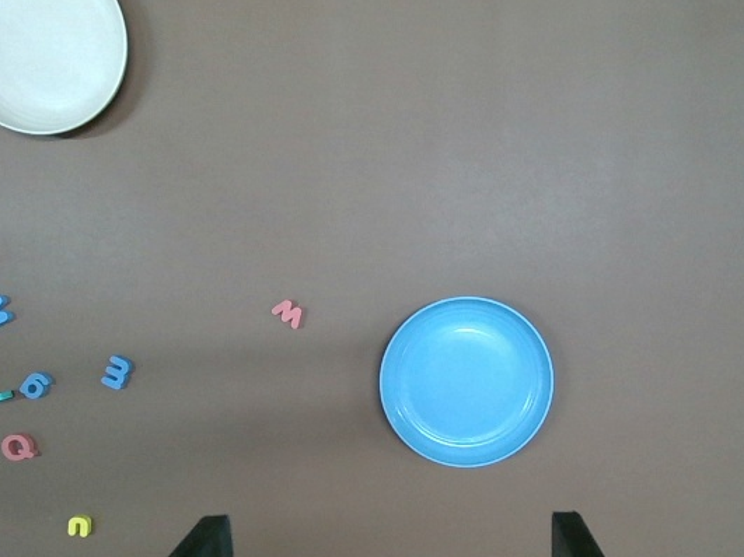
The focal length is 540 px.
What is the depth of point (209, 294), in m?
0.630
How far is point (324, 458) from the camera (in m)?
0.651
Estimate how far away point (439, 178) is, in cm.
61.6
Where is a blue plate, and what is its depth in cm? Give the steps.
Position in the image: (468, 370)
Edge pixels: (380, 382), (552, 382)
Apparent size = 552 - 380 = 172 px
Actual size ~ 19.7 cm
Distance from the camera = focal length * actual size / apparent size = 540 * 19.7 / 172 = 61.8 cm
